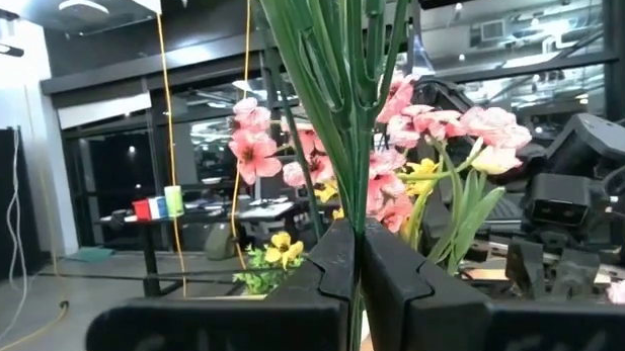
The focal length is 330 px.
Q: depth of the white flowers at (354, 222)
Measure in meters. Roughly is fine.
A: 0.1 meters.
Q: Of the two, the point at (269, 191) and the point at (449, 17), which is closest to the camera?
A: The point at (269, 191).
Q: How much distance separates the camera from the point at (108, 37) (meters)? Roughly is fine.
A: 3.7 meters.
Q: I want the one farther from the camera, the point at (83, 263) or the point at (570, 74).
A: The point at (83, 263).
